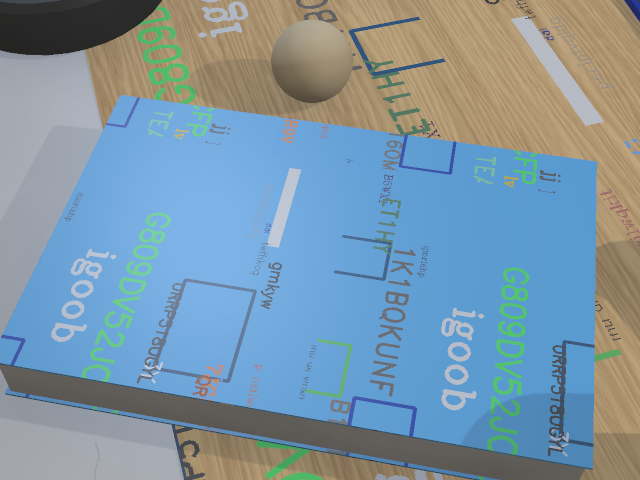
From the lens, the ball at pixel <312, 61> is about 47.2 cm away.
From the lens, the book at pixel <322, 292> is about 39.3 cm away.
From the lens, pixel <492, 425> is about 35.4 cm away.
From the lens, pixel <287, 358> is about 37.2 cm away.
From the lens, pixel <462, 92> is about 51.1 cm away.
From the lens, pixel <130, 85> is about 51.3 cm away.
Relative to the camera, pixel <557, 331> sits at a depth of 38.1 cm.
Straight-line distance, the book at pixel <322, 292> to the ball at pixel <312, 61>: 13.7 cm.
